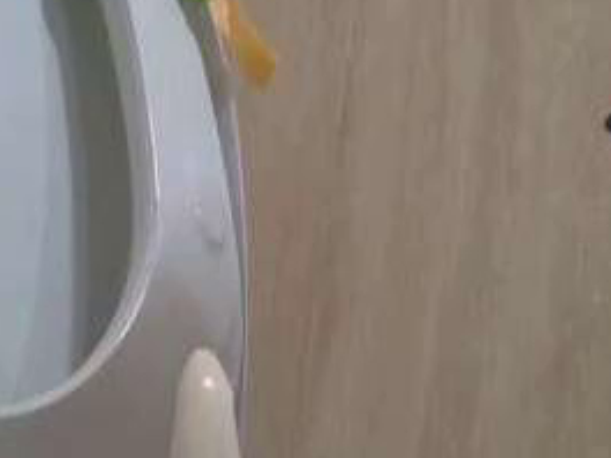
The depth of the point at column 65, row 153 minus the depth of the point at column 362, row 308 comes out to -334 mm.
